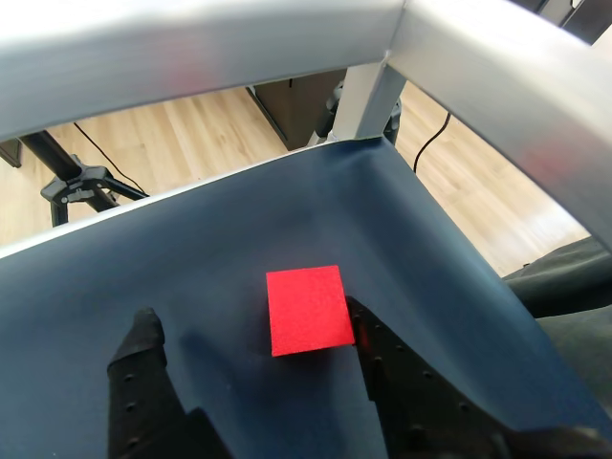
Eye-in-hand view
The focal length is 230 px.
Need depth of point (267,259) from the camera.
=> About 154 mm
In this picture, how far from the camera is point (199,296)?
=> About 139 mm
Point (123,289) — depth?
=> About 138 mm
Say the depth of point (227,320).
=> About 135 mm
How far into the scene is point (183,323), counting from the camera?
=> About 132 mm
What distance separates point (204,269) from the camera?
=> About 147 mm
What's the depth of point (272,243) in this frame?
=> About 160 mm
